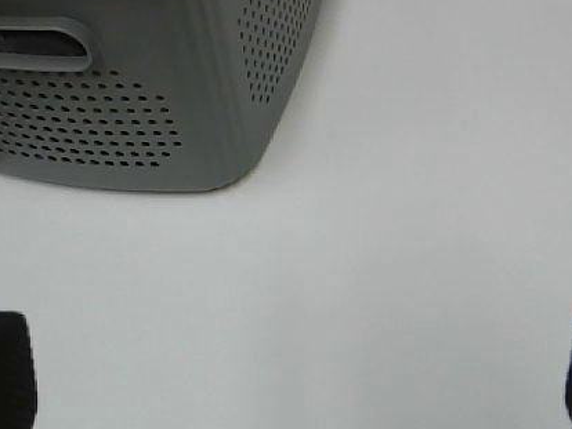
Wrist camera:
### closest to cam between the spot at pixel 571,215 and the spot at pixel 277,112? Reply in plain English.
Between the spot at pixel 571,215 and the spot at pixel 277,112, the lens is nearest to the spot at pixel 571,215.

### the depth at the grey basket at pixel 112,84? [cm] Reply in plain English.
The estimated depth of the grey basket at pixel 112,84 from the camera is 39.0 centimeters.

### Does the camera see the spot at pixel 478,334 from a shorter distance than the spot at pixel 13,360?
nope

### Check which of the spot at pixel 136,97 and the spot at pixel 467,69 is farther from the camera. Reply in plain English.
Given the spot at pixel 136,97 and the spot at pixel 467,69, the farther one from the lens is the spot at pixel 467,69.

